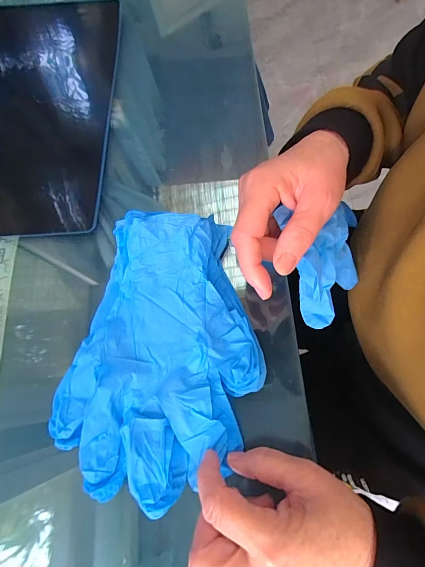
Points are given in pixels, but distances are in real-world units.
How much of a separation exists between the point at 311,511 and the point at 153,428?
12.6 cm

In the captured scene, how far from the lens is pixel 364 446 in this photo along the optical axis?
16.61 inches

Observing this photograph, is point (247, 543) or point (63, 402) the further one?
point (63, 402)

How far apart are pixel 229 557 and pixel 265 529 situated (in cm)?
3.2

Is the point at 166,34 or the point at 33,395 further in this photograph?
the point at 166,34

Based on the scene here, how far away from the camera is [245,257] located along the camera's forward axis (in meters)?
0.220

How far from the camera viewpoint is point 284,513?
0.701 ft

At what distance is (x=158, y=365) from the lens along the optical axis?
0.285 meters

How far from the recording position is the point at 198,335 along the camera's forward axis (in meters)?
0.285

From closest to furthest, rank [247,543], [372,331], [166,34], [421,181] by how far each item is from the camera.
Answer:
[247,543]
[421,181]
[372,331]
[166,34]

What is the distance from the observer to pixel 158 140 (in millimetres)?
2039

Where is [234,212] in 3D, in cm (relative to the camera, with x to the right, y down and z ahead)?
(15.6, -47.6, 208.0)

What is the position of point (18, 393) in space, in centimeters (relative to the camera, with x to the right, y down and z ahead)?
(-57.0, 31.9, 109.4)

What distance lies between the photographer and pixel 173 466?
0.274m

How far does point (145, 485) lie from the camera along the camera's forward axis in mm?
263

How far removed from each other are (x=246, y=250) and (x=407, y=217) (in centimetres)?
13.8

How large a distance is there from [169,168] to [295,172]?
2.201m

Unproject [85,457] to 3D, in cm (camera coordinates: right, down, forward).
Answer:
(-9.4, 13.0, 27.5)

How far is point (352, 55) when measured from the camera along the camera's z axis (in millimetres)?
1246

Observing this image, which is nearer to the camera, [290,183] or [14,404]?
[290,183]

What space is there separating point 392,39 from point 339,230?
163.4 centimetres

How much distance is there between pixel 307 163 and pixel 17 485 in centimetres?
121.0

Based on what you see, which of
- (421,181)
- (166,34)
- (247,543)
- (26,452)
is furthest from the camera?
(166,34)
